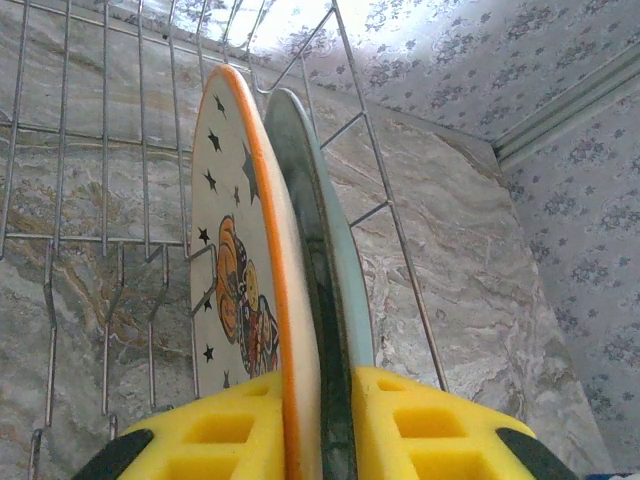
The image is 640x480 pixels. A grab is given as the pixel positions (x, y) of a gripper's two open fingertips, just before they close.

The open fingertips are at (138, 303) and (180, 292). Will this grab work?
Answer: No

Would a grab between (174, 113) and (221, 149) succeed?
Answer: No

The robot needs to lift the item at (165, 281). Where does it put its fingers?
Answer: [[120, 189], [159, 189]]

